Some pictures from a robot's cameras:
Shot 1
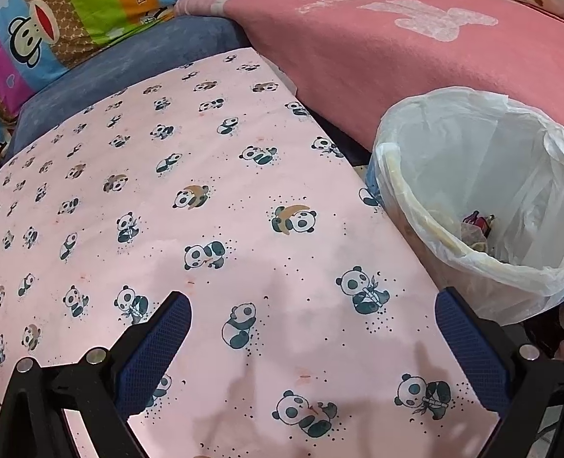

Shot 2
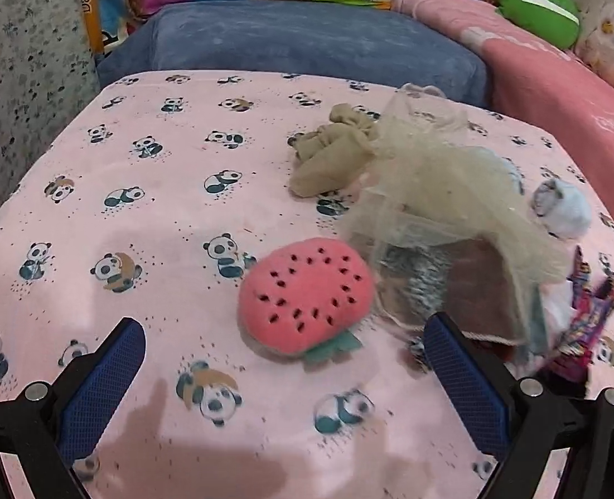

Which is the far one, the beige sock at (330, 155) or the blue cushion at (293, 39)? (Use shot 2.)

It's the blue cushion.

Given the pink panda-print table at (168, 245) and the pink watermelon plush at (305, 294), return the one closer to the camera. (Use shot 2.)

Looks like the pink watermelon plush.

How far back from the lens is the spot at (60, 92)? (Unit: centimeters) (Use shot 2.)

46.3 cm.

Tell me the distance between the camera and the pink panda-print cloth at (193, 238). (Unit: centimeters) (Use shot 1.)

That's 24.4 cm.

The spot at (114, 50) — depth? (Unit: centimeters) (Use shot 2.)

Somewhere near 64.3 cm.

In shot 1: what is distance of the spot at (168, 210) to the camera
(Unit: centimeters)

Approximately 26.7 cm.

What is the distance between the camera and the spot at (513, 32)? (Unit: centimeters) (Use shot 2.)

The depth is 72.2 cm.

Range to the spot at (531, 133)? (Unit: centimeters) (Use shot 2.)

It's about 41.0 cm away.

